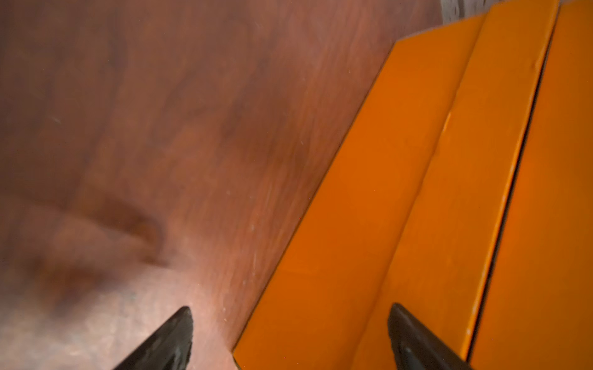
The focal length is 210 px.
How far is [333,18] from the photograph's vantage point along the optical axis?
0.554 feet

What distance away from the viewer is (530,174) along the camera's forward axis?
0.108 meters

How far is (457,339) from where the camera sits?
0.289ft

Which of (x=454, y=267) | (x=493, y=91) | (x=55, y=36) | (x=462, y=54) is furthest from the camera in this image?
(x=462, y=54)

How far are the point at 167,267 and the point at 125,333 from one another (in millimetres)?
34

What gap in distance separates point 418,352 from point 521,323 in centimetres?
5.1

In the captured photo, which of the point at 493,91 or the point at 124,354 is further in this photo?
the point at 493,91

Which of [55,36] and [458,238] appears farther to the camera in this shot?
[458,238]

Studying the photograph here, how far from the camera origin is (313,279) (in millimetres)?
140

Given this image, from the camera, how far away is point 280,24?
138mm

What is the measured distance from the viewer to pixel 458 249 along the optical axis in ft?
0.341

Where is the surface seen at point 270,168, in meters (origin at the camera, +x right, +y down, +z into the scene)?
(-0.018, -0.010, 0.149)

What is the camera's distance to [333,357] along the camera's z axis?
110 mm

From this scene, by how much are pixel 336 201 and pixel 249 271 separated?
0.081 metres

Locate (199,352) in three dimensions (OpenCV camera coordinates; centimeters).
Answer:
(-6.1, 10.0, 13.1)

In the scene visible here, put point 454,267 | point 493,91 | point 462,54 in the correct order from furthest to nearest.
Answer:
point 462,54 > point 493,91 > point 454,267

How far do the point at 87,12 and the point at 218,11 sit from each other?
0.055m

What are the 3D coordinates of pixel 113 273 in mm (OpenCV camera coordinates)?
(-85, 39, 96)

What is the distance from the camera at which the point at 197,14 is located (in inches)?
4.15

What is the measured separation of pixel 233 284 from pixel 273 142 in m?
0.094

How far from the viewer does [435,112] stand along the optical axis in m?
0.153

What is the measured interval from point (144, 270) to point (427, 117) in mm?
198
